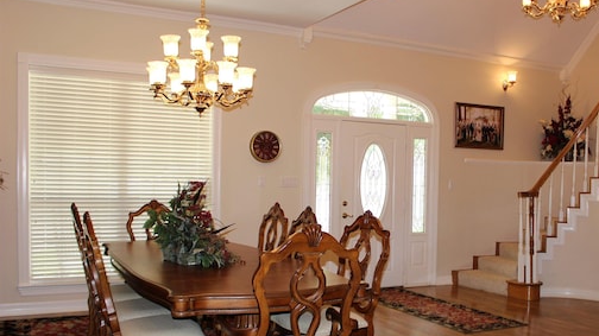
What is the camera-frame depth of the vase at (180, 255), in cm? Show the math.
Edge pixels: (162, 255), (199, 260)
Real size across the view ≈ 22.6 cm
Size in pixels = √((199 - 162)² + (260 - 255)²) = 37 px
Focal length ≈ 630 px
Depth = focal length · real size / size in pixels = 630 · 22.6 / 37 = 384.8 cm
